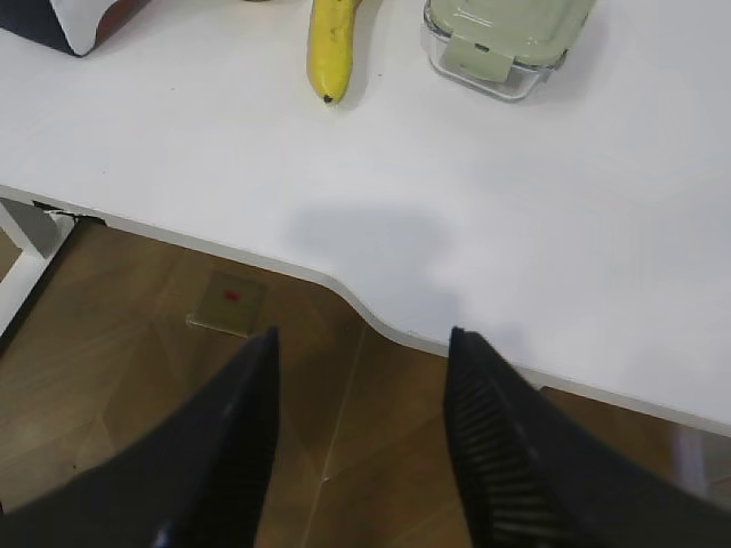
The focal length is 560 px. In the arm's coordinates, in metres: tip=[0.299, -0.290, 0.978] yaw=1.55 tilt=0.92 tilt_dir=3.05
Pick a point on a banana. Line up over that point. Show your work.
Banana: pixel (334, 16)
Going straight down, the gripper lands at: (320, 476)
Offset right in the picture ~ 0.001 m
Offset up in the picture ~ 0.307 m
Picture right, in the arm's axes = (cos(yaw), sin(yaw)) = (cos(1.55), sin(1.55)) = (0.021, 1.000)
Picture up, in the arm's axes = (-sin(yaw), cos(yaw)) = (-1.000, 0.021)
Move = offset right * picture right + offset up * picture up = 0.001 * (0.021, 1.000) + 0.307 * (-1.000, 0.021) = (-0.307, 0.007) m
Target = tip + move = (0.299, -0.290) + (-0.307, 0.007) = (-0.008, -0.283) m
Distance to move = sqrt((-0.307)**2 + 0.007**2) = 0.307 m
Lined up before moving (within 0.02 m)? 0.307 >= 0.02, so no
